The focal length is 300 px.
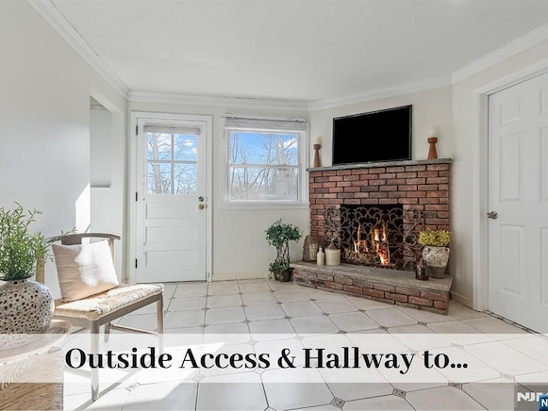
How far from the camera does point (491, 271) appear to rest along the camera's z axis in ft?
8.85

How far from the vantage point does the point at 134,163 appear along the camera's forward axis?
3.48 metres

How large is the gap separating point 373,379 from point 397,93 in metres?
2.89

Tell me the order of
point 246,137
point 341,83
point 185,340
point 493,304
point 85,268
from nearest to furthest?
point 85,268 → point 185,340 → point 493,304 → point 341,83 → point 246,137

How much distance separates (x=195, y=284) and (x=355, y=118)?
9.02 feet

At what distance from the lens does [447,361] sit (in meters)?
1.87

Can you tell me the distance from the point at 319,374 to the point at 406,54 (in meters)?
2.61

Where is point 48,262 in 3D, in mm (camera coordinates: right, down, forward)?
(-1509, 382, 2001)

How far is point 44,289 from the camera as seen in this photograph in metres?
1.27

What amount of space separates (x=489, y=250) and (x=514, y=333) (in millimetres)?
721

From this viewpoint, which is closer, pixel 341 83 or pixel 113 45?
pixel 113 45

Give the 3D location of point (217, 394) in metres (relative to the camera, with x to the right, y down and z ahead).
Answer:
(-0.30, 1.00, 1.58)

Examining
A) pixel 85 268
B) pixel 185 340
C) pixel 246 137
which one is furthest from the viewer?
pixel 246 137

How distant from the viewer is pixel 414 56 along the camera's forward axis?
2.64 metres

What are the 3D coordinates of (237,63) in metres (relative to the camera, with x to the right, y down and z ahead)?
(-0.34, -1.30, 2.74)

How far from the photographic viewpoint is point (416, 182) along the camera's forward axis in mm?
3175

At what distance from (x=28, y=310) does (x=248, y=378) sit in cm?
114

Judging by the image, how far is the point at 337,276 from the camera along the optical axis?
3.28 meters

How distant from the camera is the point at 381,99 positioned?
11.3 feet

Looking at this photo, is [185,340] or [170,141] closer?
[185,340]

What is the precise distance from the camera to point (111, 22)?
83.2 inches

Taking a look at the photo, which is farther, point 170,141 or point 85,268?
point 170,141

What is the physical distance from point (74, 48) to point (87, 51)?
0.17 meters
